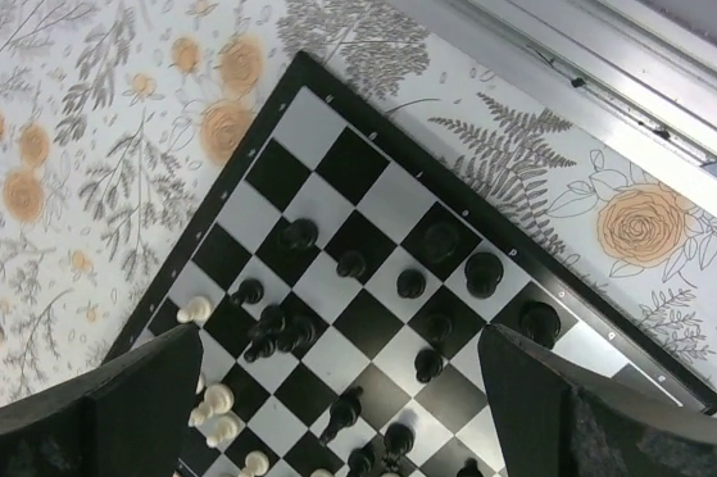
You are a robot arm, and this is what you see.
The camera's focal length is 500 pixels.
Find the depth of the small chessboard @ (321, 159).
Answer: 27.9 centimeters.
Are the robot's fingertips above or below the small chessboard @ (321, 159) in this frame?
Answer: Below.
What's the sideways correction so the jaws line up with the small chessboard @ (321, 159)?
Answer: Left by 0.9 centimeters.
